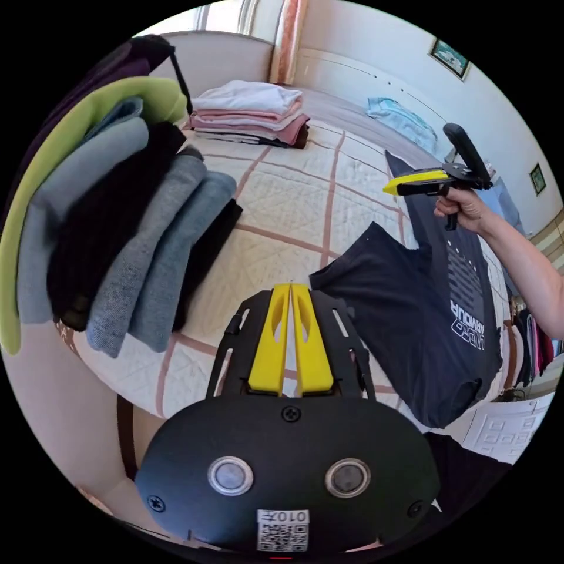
Give the depth of point (346, 400) relative to the camera. I need it in inches.
Answer: 1.9
Where along the depth axis is point (181, 330), counting from the camera in inches?
Answer: 8.2
I'd like to know the distance between point (181, 330) and point (236, 153). I need it in inches.
Answer: 17.0
Relative to the camera, is point (266, 244) farther off than point (239, 141)? Write 1 for yes and 0 for no.
Answer: 0
hey which is further back, point (187, 321) or point (345, 408)
Answer: point (187, 321)
Point (236, 153): less than 25 inches from camera? Write 1 for yes and 0 for no.
Answer: 1
Using depth, how far is point (187, 321) from point (346, 400) in inches?
Answer: 9.1
How far is point (345, 408) located from point (266, 244) in inches?
Answer: 10.0
